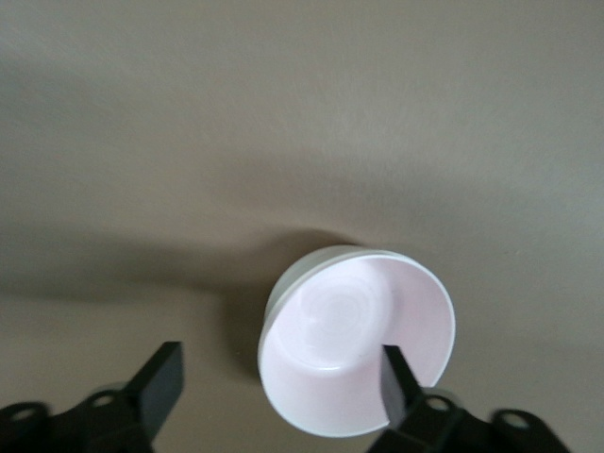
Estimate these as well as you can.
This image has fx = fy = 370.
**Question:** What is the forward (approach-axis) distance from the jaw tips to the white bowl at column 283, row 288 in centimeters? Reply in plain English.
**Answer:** In the gripper's forward direction, the gap from the tips to the white bowl at column 283, row 288 measures 4.0 cm.

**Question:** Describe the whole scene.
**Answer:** A white bowl sits on a plain, greyish-beige surface, with its open side facing the camera. Two black gripper fingers reach in from the bottom edge, one overlapping the bowl. Soft shadows stretch to the left.

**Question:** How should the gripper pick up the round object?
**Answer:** Gently pinch its rim.

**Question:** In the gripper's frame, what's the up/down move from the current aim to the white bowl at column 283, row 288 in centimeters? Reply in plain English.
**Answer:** Viewed through the wrist-mounted camera, the white bowl at column 283, row 288 is displaced vertically from the gripper's boresight by 2.7 cm up.

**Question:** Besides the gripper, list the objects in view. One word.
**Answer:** Bowl

